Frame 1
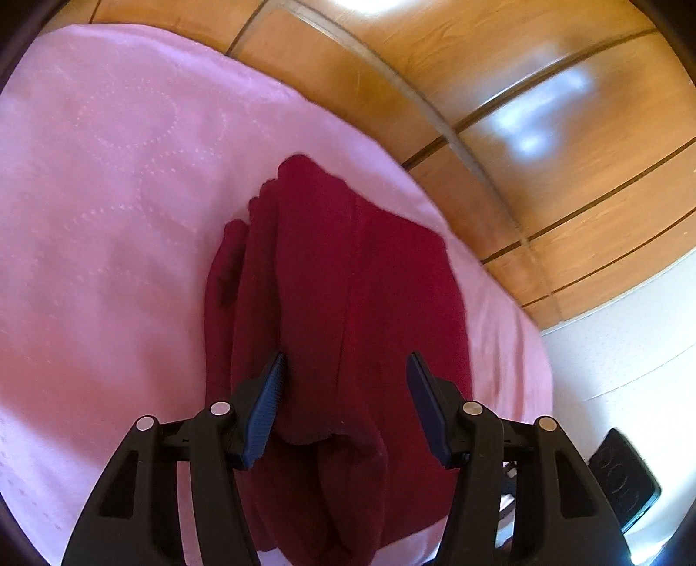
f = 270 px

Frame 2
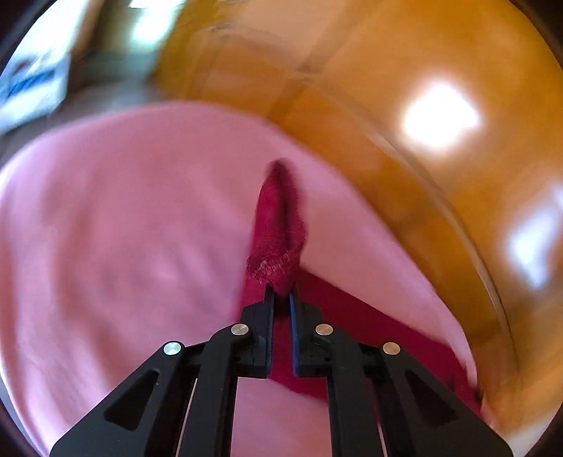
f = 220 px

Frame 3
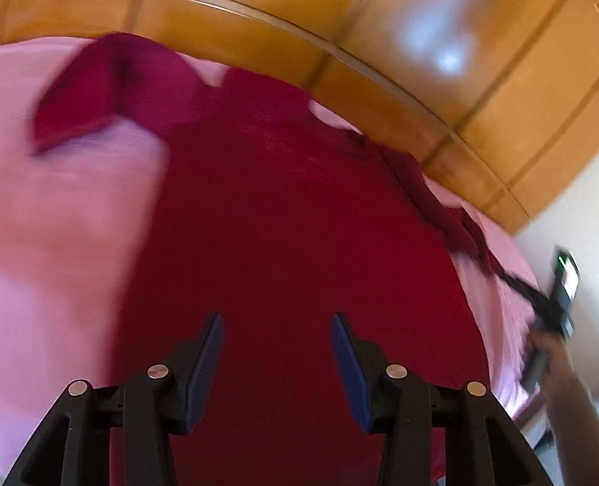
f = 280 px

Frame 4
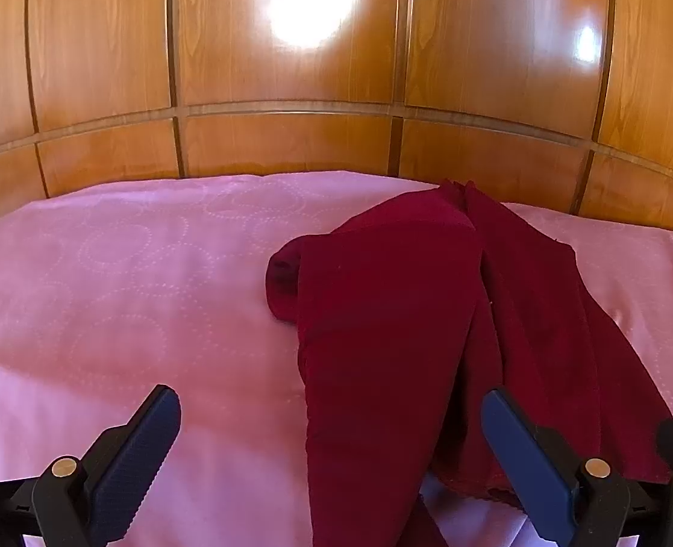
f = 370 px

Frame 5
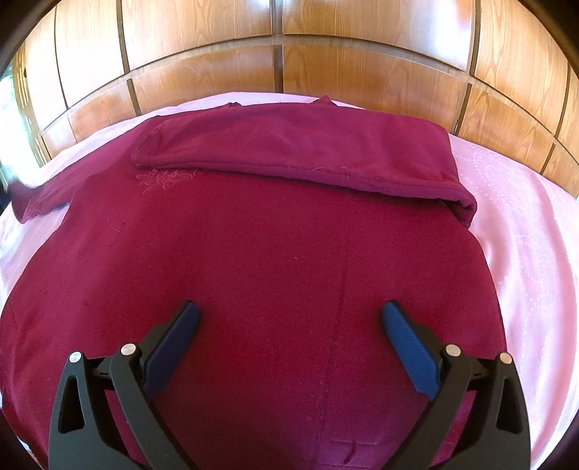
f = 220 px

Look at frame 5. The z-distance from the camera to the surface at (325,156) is 17.2 centimeters.
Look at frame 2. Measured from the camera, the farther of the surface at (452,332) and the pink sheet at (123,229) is the surface at (452,332).
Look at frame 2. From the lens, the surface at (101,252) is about 12.3 centimeters away.
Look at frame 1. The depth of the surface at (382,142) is 43.3 centimeters.
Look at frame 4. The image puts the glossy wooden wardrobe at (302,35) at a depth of 52.2 centimeters.
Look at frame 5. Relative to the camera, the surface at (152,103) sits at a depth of 40.2 centimeters.
